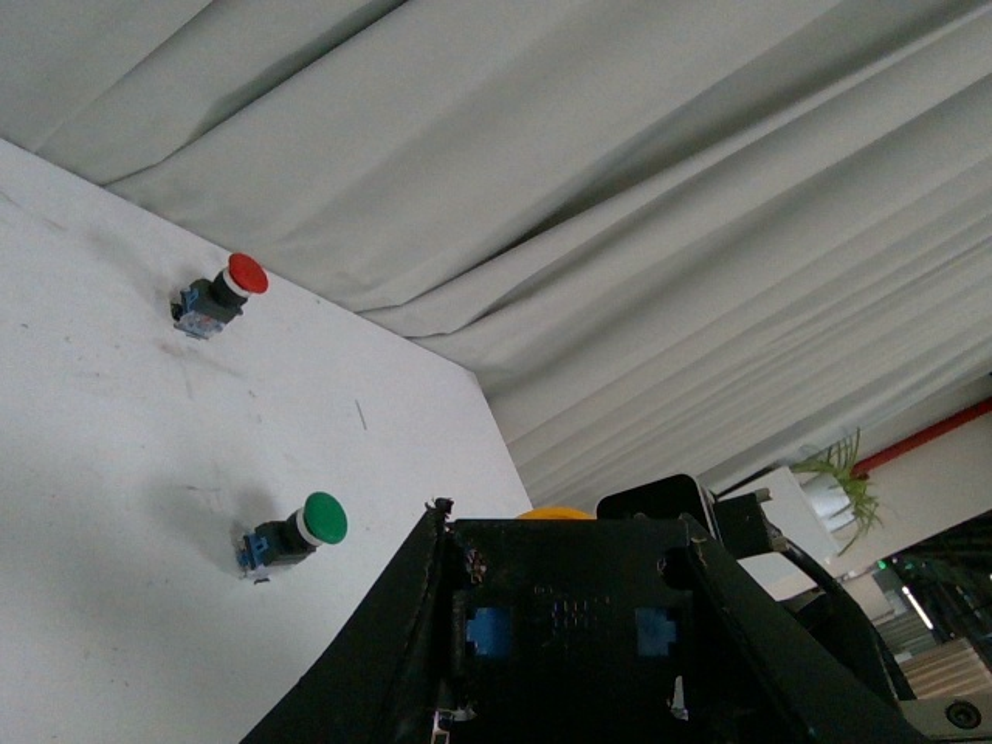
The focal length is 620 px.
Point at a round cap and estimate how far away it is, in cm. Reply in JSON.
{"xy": [326, 518], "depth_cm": 42.1}
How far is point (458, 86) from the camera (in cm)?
51.8
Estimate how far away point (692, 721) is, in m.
0.080
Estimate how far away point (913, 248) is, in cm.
106.2
